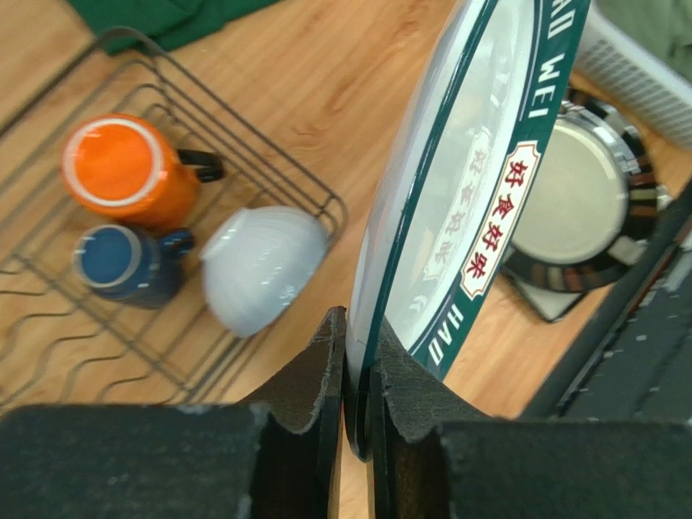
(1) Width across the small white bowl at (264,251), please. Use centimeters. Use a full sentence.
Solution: Width-wise, the small white bowl at (264,251) comes in at 10.6 cm.
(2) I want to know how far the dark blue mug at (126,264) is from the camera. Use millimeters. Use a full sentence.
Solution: The dark blue mug at (126,264) lies at roughly 360 mm from the camera.
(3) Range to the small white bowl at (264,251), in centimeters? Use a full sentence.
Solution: Seen from the camera, the small white bowl at (264,251) lies at a depth of 35.9 cm.
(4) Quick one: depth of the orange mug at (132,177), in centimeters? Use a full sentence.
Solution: The orange mug at (132,177) appears at a camera distance of 36.3 cm.
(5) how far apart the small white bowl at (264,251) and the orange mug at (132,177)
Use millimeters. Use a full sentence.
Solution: The distance from the small white bowl at (264,251) to the orange mug at (132,177) is 118 mm.
